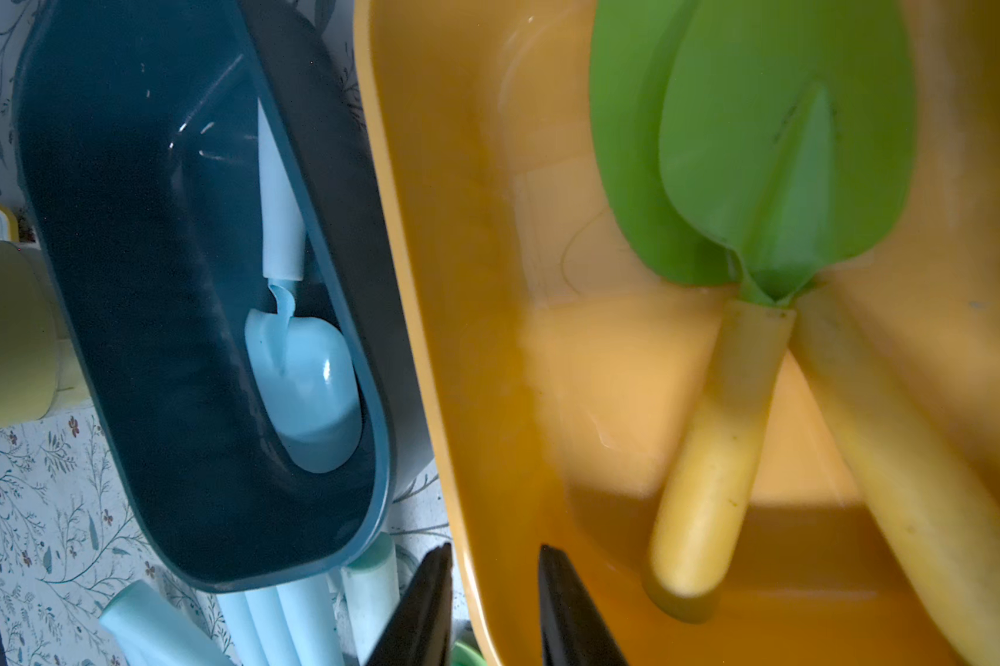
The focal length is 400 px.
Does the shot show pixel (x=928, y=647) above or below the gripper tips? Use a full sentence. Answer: Pixel (x=928, y=647) appears below the gripper tips in the shot.
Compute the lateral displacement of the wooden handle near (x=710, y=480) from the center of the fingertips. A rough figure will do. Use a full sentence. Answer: The lateral shift required before the jaws line up with the wooden handle near (x=710, y=480) is 6 cm right.
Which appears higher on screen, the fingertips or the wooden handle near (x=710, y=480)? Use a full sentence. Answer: The wooden handle near (x=710, y=480) is higher in the photo.
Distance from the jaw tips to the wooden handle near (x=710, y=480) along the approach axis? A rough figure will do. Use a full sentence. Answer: The gripper's remaining advance to be level with the wooden handle near (x=710, y=480) is 3 cm.
